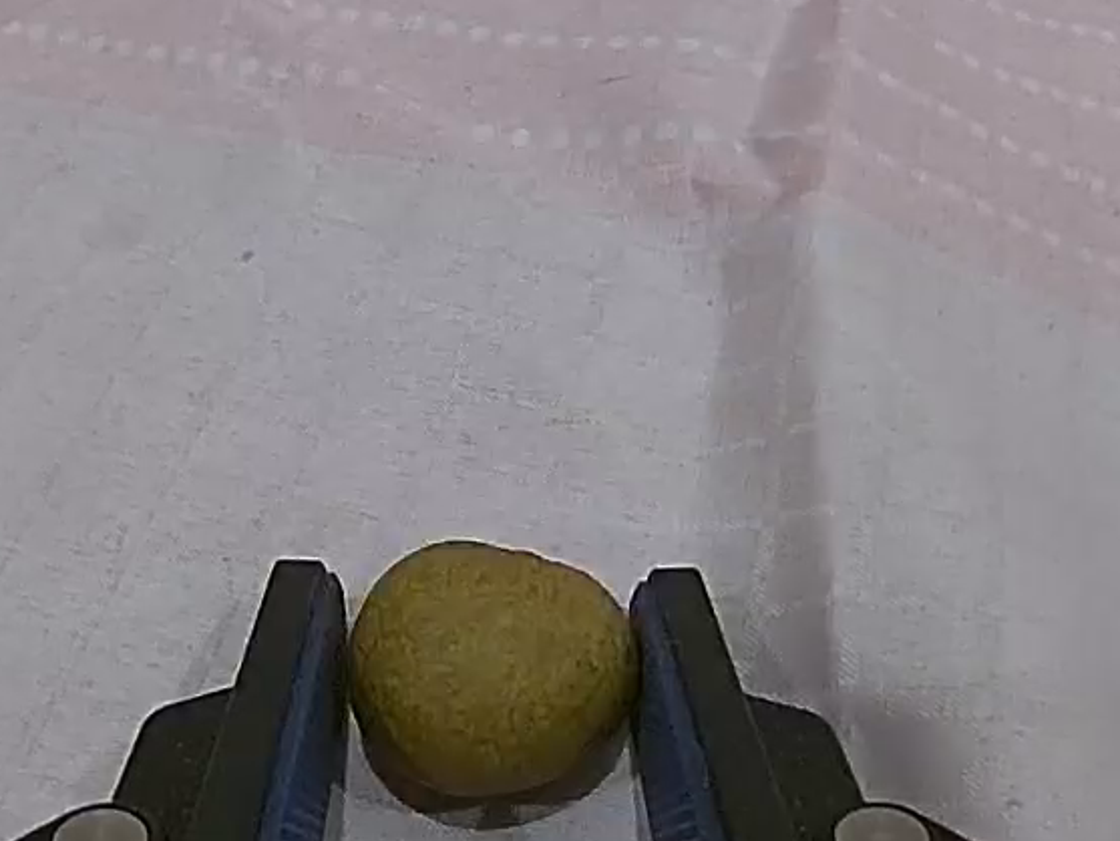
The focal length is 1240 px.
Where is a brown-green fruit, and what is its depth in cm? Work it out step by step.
Position in the image: (489, 660)
Edge pixels: (492, 546), (492, 797)
Span in the image = 797 − 546 = 251 px
Actual span ≈ 2.3 cm
Distance = focal length × actual span ÷ span in the image = 1240 × 2.3 ÷ 251 = 11.4 cm
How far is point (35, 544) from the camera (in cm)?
13.2
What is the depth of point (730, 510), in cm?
13.4
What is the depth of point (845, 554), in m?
0.129
